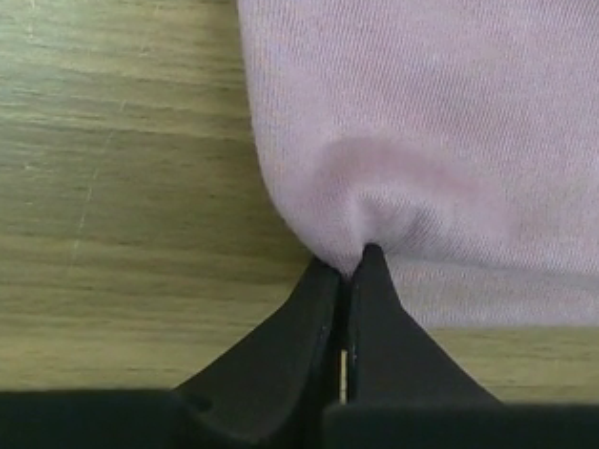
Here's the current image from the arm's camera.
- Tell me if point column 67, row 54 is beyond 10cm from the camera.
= Yes
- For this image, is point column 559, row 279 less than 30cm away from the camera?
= Yes
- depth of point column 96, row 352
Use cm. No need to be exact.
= 16
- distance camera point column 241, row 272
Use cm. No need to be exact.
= 15
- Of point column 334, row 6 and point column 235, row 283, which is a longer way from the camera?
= point column 235, row 283
